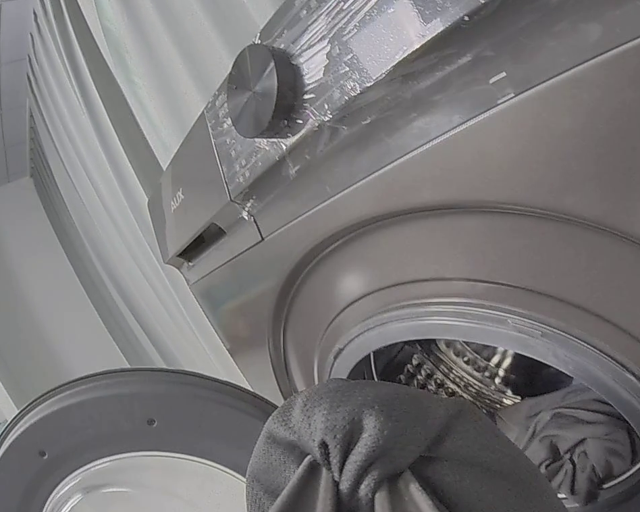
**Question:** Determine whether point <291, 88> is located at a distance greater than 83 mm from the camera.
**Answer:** Yes.

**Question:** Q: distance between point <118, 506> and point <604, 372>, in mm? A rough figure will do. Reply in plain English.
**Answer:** Point <118, 506> and point <604, 372> are 443 mm apart.

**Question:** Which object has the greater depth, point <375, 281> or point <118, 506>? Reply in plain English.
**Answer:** For point <375, 281> versus point <118, 506>, the deeper object is point <118, 506>.

